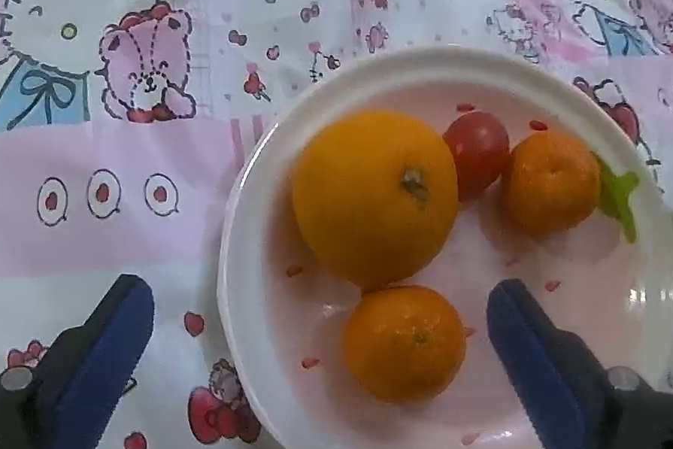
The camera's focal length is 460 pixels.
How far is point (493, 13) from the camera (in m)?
0.238
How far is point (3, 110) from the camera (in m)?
0.167
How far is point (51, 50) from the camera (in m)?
0.187
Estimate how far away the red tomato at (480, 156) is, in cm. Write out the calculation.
Physical span ~ 3.2 cm
Edge pixels: (469, 112), (488, 185)
Span in pixels = sqrt((488 - 469)**2 + (185 - 112)**2) = 75 px
Distance from the camera = focal length * physical span / span in pixels = 460 * 3.2 / 75 = 19.6 cm
